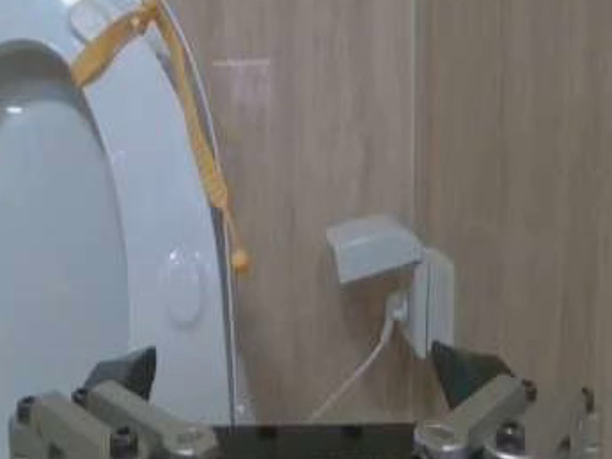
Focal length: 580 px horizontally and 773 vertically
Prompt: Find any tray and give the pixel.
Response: not in frame

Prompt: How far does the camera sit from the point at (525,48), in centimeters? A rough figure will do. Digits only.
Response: 52

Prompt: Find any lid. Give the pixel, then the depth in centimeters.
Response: (4,270), 44 centimeters

